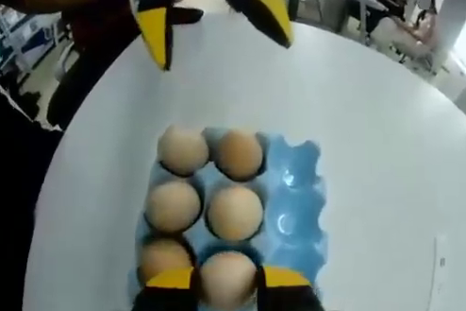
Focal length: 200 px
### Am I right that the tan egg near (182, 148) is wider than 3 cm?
yep

